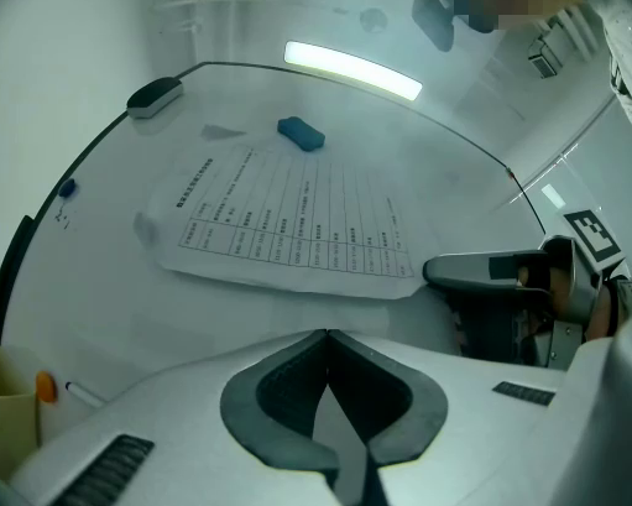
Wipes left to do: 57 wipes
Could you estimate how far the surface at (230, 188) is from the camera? 180 mm
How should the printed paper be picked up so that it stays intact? Gently by an edge, without creasing it
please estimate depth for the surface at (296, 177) 205 mm
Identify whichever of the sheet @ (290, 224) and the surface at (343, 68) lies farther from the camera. the surface at (343, 68)
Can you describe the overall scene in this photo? A dark gripper points toward a white surface holding a printed sheet with a table on it. A blue object lies just beyond the sheet, and a grey and black item sits near the far left edge. Another mechanical gripper with a black-and-white marker is on the right, and a bright light shows at the top.
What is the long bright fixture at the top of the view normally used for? Lighting the room
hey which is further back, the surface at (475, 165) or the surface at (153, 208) the surface at (475, 165)
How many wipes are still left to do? 57 wipes
